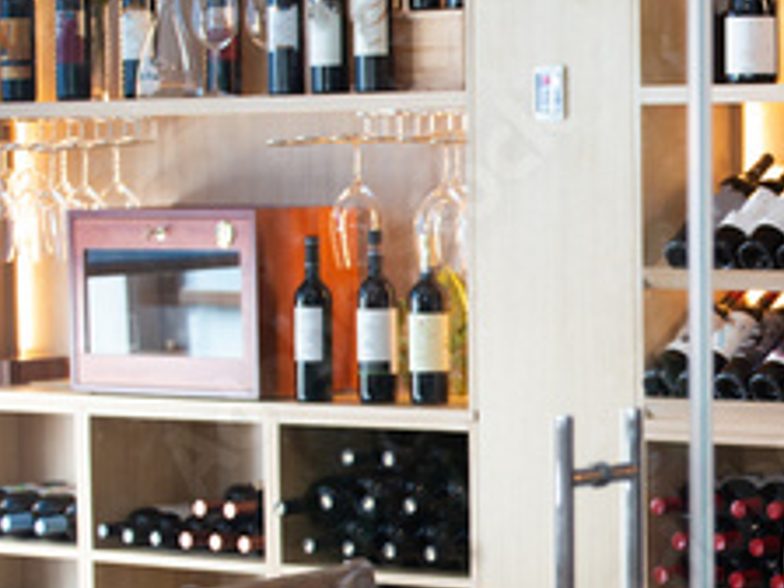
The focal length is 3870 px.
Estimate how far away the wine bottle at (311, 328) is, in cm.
593.1
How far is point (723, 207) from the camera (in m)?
5.49
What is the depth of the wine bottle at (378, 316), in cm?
582.6
